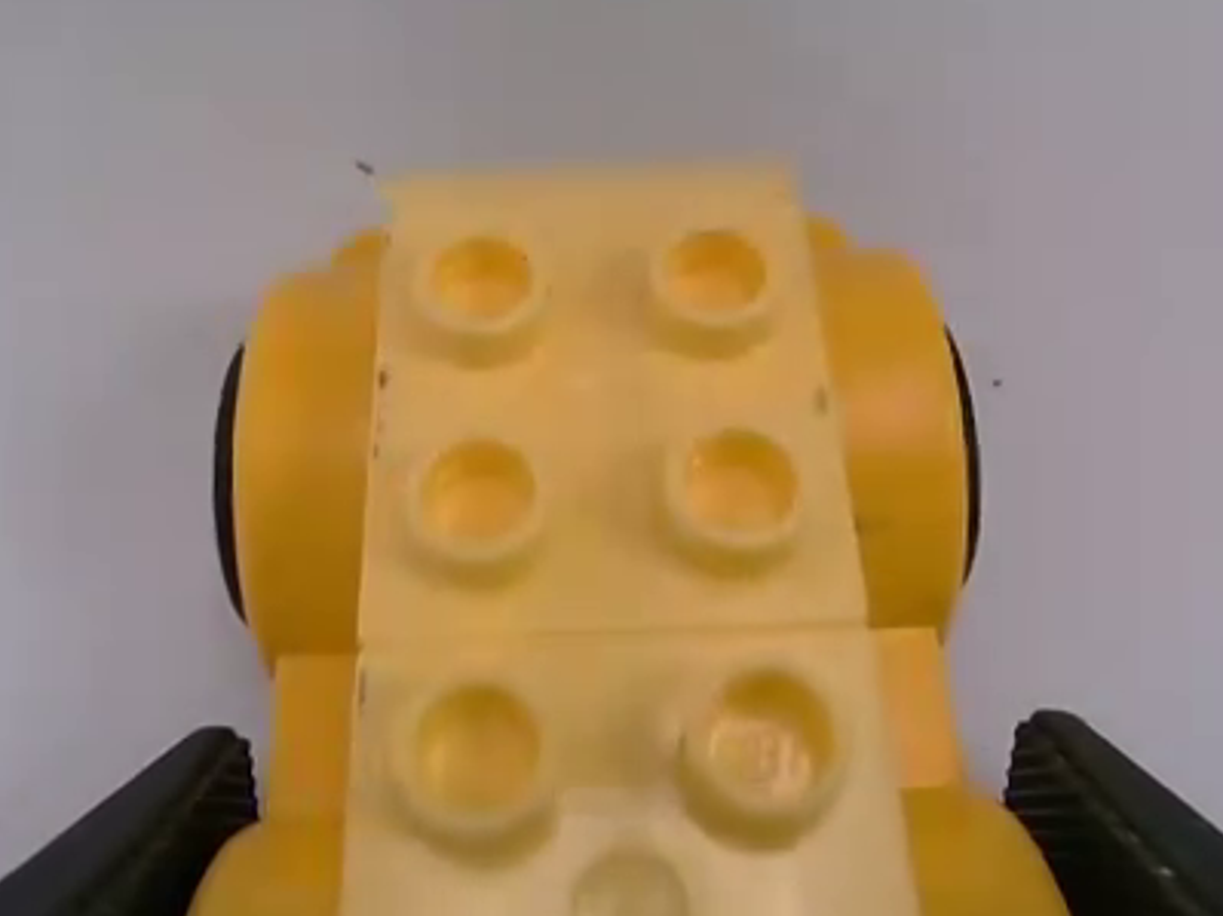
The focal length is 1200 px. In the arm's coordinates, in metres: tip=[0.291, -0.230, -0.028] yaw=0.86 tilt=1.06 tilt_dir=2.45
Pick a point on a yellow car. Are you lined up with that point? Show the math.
Yellow car: at (608, 500)
Going straight down, the gripper lands at: (633, 791)
Gap right in the picture ≈ 0.000 m
Gap up in the picture ≈ 0.011 m
Picture right, in the arm's axes = (cos(yaw), sin(yaw)) = (cos(0.86), sin(0.86)) = (0.652, 0.758)
Picture up, in the arm's axes = (-sin(yaw), cos(yaw)) = (-0.758, 0.652)
Move = gap right × picture right + gap up × picture up = 0.000 × (0.652, 0.758) + 0.011 × (-0.758, 0.652) = (-0.008, 0.007) m
Goal = tip + move = (0.291, -0.230) + (-0.008, 0.007) = (0.283, -0.223) m
Distance to move = √((-0.008)² + 0.007²) = 0.011 m
Lined up (within 0.02 m)? 0.011 < 0.02, so yes
